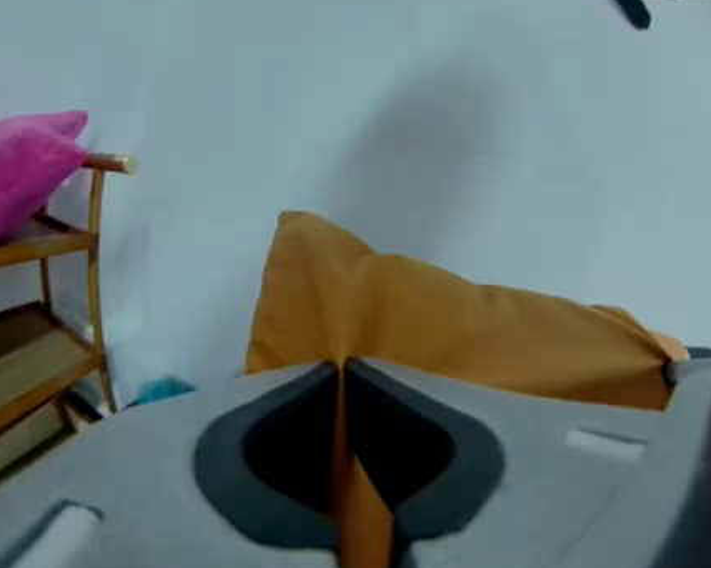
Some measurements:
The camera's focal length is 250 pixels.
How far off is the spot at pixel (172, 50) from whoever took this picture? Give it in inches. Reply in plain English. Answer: The camera is separated from the spot at pixel (172, 50) by 12.8 in.
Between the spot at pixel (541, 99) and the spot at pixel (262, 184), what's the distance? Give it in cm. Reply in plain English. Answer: The 3D distance between the spot at pixel (541, 99) and the spot at pixel (262, 184) comes to 55.5 cm.
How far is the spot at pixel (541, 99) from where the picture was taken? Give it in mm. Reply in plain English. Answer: The spot at pixel (541, 99) appears at a camera distance of 333 mm.
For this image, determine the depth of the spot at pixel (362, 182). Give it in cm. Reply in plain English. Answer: The spot at pixel (362, 182) sits 40.6 cm from the camera.
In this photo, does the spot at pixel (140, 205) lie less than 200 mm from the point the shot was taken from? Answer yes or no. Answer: no
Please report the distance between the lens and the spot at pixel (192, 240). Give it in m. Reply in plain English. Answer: The distance between the lens and the spot at pixel (192, 240) is 0.455 m.
